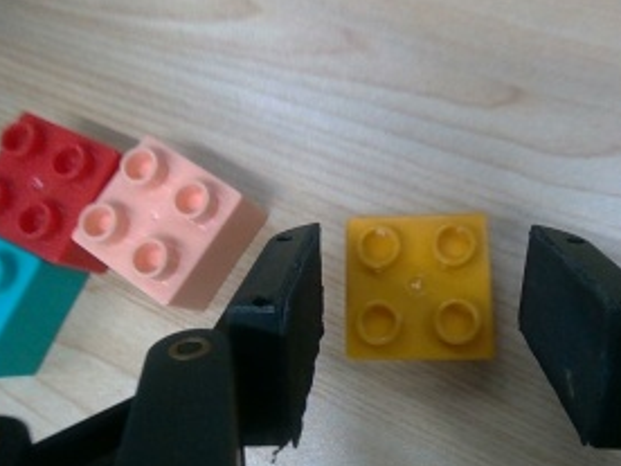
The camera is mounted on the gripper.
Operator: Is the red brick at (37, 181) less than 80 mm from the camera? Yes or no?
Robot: no
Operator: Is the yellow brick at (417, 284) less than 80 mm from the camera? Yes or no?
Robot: no
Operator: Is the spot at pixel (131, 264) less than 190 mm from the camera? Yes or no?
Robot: yes
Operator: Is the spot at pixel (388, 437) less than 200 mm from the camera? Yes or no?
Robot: yes
